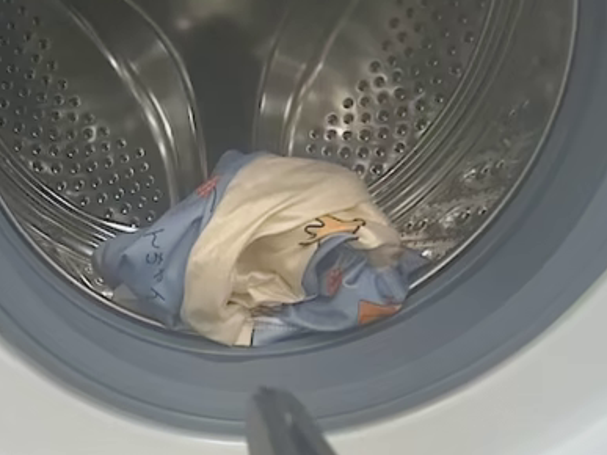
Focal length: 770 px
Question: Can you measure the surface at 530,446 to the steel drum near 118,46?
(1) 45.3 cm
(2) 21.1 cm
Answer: 1

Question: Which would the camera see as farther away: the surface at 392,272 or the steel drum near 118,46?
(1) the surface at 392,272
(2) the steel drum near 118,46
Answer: 2

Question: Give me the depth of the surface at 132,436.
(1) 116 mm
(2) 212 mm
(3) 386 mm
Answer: 3

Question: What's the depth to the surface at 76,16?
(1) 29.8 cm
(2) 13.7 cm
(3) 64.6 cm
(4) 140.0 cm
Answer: 3

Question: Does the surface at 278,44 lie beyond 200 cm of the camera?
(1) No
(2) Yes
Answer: 1

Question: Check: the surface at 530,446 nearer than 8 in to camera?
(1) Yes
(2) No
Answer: 2

